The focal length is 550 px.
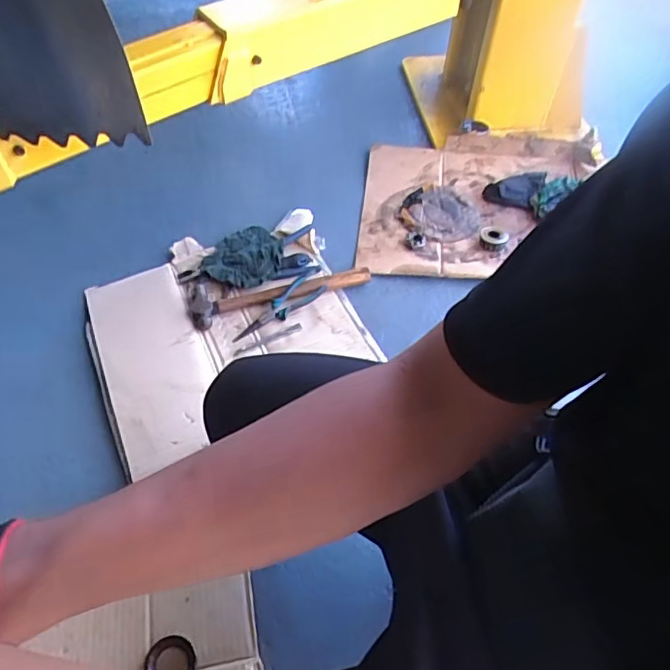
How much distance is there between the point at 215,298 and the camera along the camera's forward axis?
1022mm

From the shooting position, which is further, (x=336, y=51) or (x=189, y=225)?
(x=189, y=225)

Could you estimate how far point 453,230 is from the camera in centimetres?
120.2

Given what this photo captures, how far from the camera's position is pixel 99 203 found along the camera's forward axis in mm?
1459

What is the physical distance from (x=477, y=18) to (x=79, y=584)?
1533 millimetres

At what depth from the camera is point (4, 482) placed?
3.295ft

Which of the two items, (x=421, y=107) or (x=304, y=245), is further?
(x=421, y=107)

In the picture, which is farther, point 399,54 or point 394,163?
point 399,54

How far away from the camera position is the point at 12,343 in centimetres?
127.3

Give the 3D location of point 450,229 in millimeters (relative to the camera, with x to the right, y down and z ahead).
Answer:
(252, -232, 1201)

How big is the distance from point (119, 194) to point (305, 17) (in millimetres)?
787

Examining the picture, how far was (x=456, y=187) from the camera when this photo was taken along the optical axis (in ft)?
4.261

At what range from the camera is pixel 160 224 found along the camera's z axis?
1.607 meters

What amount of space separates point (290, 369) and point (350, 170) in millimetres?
1362

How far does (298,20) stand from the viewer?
88.5 centimetres

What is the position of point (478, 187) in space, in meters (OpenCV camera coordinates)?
(0.341, -0.351, 1.300)

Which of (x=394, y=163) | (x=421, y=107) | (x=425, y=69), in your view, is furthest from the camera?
(x=425, y=69)

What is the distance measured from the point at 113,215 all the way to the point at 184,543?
1.382 meters

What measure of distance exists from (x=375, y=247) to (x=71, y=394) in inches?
27.69

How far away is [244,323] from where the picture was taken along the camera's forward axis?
39.88 inches

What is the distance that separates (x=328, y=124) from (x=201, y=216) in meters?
0.484

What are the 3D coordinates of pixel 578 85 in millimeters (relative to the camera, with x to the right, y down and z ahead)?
(631, -647, 1424)

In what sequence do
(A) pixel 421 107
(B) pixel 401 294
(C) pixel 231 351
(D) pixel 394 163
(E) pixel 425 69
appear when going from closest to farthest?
1. (C) pixel 231 351
2. (B) pixel 401 294
3. (D) pixel 394 163
4. (A) pixel 421 107
5. (E) pixel 425 69
